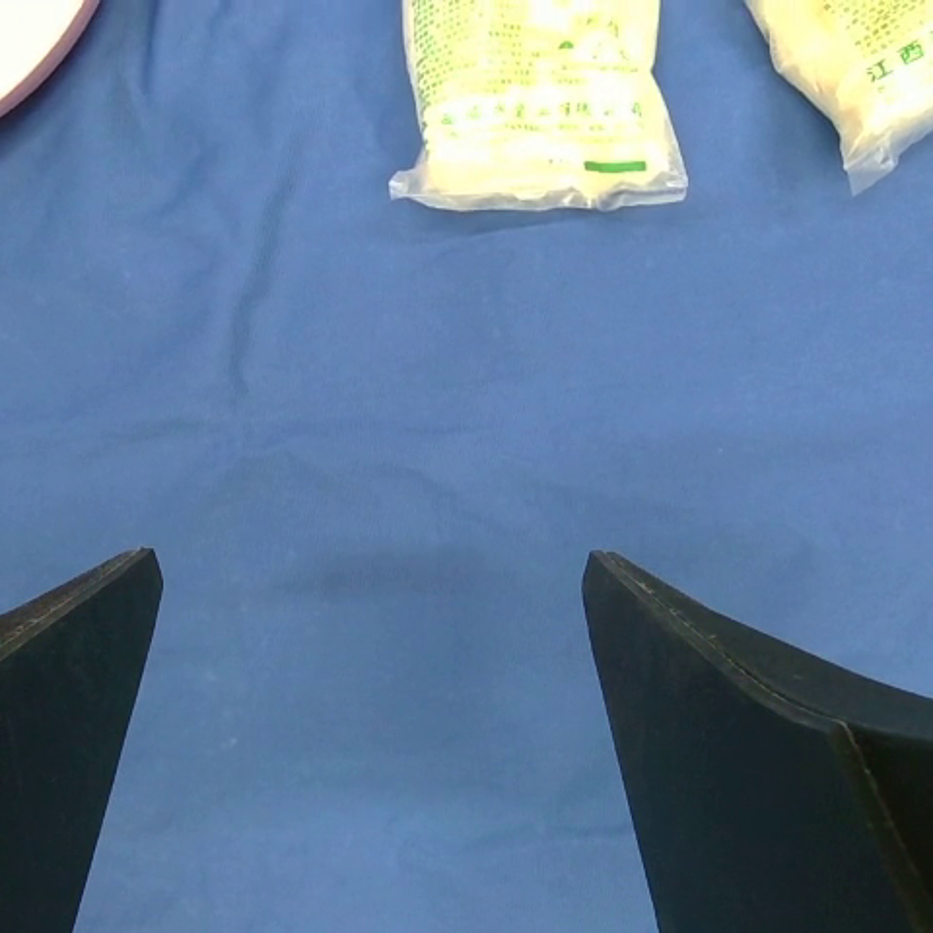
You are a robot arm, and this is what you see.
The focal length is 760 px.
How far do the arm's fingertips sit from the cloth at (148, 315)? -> 6.2in
